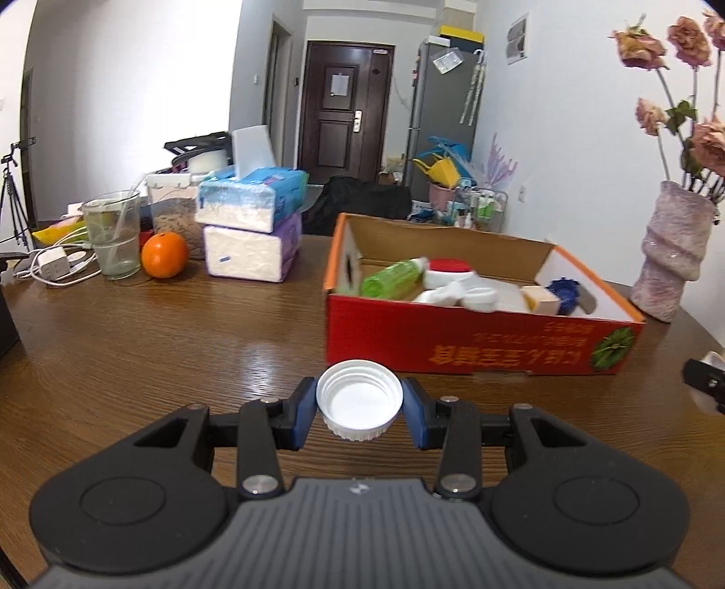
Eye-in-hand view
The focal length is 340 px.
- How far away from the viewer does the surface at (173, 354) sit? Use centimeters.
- 26.9 centimeters
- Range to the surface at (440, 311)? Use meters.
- 0.248 meters
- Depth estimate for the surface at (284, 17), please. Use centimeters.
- 263.0 centimeters
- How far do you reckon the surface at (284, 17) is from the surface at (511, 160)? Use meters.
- 2.943 meters
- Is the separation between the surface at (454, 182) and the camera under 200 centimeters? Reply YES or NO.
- NO
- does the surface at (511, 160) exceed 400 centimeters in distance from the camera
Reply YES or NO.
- NO
